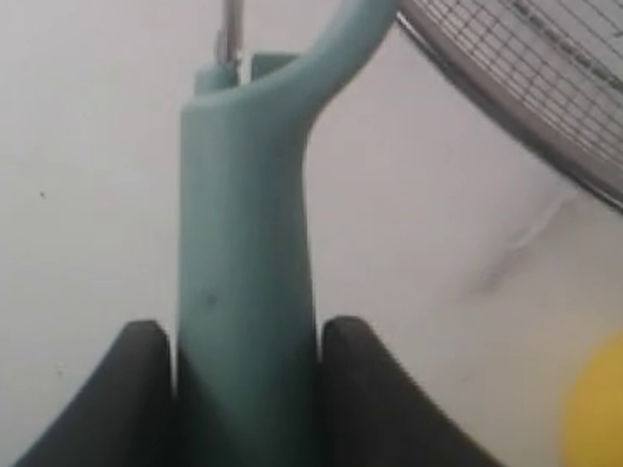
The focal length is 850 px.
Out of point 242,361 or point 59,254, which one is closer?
point 242,361

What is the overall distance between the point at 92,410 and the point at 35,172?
0.650 feet

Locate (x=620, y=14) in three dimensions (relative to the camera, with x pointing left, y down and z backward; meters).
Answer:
(-0.099, -0.071, -0.282)

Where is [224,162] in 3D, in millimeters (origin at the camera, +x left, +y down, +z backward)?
(11, -9, -112)

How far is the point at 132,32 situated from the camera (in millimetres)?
277

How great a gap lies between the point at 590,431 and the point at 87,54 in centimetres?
18.9

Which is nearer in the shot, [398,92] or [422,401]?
[422,401]

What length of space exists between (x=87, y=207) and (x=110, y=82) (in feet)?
0.14

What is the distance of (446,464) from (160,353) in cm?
4.0

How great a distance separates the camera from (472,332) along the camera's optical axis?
0.934 ft

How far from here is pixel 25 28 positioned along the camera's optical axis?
0.27 metres

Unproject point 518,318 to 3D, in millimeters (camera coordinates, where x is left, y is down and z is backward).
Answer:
(-65, 27, -286)

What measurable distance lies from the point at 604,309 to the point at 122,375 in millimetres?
219

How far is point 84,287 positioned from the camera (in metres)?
0.28

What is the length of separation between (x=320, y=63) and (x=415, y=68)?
169mm

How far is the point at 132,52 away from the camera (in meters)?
0.28

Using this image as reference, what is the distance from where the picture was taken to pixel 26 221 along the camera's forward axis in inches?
10.81

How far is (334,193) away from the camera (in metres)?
0.28

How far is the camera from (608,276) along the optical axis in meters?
0.29

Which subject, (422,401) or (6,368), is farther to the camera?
(6,368)

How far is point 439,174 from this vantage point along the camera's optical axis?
0.28 m
